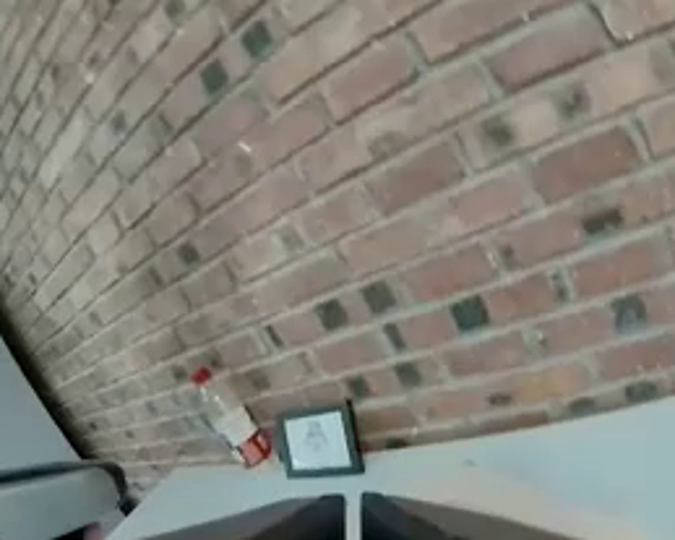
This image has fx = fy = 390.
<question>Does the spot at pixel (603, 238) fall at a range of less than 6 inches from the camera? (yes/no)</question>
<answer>no</answer>
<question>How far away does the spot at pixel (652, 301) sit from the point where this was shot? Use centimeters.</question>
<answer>about 36.8 centimeters</answer>
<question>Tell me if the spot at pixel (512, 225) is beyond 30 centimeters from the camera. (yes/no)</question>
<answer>yes</answer>
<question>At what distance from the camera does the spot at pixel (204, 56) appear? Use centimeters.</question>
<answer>about 48.3 centimeters</answer>
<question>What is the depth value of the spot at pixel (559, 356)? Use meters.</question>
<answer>about 0.432 meters</answer>
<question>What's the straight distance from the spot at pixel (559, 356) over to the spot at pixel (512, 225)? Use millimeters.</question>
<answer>about 174 millimeters</answer>
